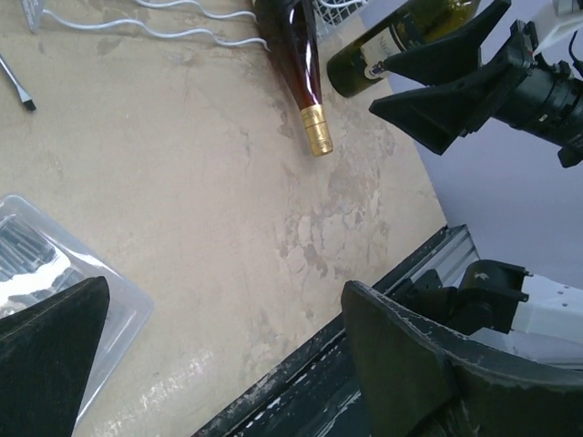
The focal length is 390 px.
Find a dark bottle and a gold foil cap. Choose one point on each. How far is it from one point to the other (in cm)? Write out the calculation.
Dark bottle: pixel (424, 18), depth: about 51.3 cm
Gold foil cap: pixel (314, 123), depth: about 50.8 cm
Offset in the image plane: about 20.3 cm
Depth offset = 51.3 - 50.8 = 0.5 cm
Total distance = sqrt(offset in the image plane^2 + depth offset^2) = sqrt(20.3^2 + 0.5^2) = 20.3 cm
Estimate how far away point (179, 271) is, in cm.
37.9
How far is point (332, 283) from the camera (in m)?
0.512
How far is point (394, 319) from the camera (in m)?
0.099
